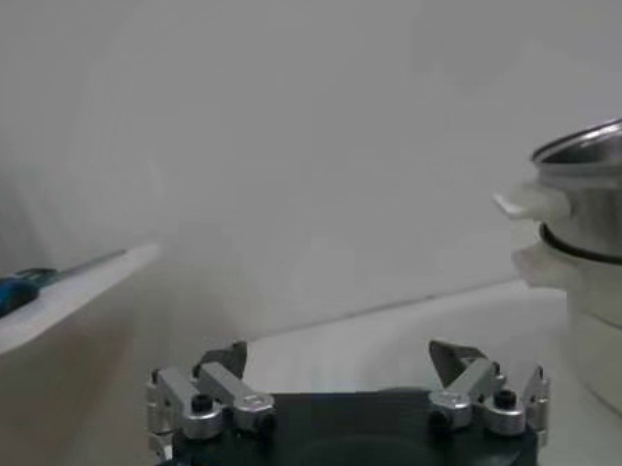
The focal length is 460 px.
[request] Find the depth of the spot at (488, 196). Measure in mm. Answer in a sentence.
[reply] It's about 683 millimeters away.
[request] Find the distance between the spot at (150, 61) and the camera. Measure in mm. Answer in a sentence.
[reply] The depth is 721 millimeters.
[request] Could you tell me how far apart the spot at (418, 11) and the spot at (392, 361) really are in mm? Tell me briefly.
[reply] 480 millimeters or so.
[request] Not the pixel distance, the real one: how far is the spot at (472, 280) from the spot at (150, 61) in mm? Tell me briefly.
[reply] Looks like 608 millimeters.
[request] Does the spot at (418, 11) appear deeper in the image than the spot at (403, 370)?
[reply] Yes
